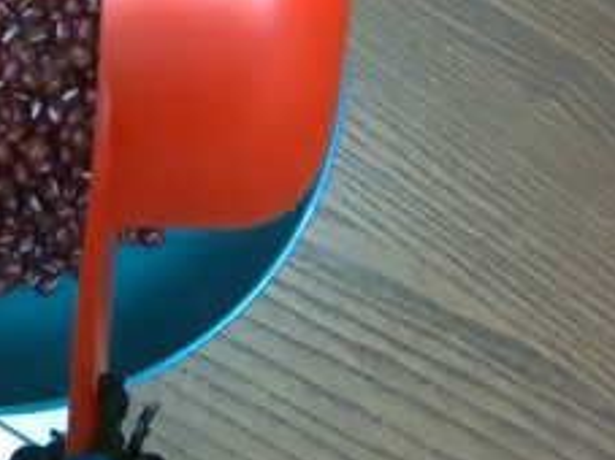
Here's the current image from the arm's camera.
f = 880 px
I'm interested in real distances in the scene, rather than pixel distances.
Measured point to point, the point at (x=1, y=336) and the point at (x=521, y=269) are 0.19 m apart.
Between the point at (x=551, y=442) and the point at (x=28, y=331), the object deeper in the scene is the point at (x=551, y=442).
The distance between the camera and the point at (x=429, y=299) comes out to 0.33 m.
